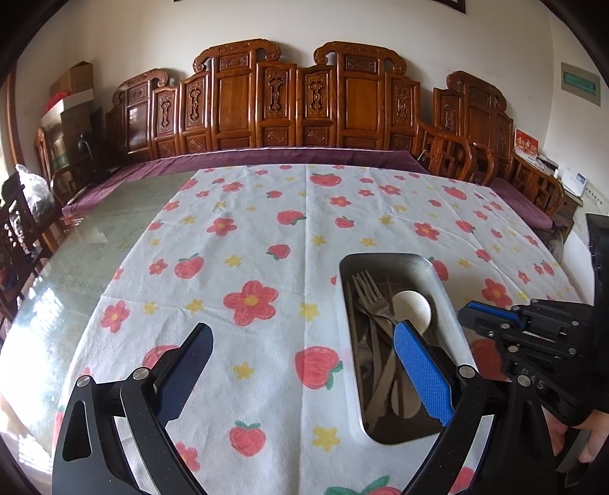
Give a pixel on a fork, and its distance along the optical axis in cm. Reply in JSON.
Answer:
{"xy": [367, 289], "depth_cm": 26.6}

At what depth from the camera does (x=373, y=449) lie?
0.16 m

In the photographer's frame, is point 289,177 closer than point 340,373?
No

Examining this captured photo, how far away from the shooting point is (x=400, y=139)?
3.682ft

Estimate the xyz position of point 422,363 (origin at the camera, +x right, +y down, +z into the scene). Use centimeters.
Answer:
(5.0, 4.4, 8.3)

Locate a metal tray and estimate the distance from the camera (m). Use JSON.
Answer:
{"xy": [343, 304], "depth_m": 0.222}

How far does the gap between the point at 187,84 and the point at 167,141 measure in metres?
0.38

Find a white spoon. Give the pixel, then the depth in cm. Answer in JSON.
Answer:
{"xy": [413, 308], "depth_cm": 24.8}

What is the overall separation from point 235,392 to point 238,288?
14.1 cm

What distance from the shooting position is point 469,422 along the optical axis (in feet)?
0.14

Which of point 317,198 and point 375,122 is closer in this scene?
point 317,198

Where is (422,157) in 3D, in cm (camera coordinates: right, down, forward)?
(62.6, -53.8, 103.7)

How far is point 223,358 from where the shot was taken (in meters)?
0.23

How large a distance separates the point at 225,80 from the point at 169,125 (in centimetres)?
44.1

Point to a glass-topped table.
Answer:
(113, 229)

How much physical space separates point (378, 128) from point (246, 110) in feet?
2.43

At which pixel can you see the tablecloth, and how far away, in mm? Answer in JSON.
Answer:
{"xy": [266, 236], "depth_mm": 387}

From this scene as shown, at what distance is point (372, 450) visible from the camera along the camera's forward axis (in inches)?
6.14

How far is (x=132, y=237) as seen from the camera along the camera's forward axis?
0.39 m

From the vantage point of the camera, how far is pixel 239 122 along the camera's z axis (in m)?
1.11

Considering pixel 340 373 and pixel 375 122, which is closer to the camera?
pixel 340 373

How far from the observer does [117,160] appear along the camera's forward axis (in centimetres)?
116.7
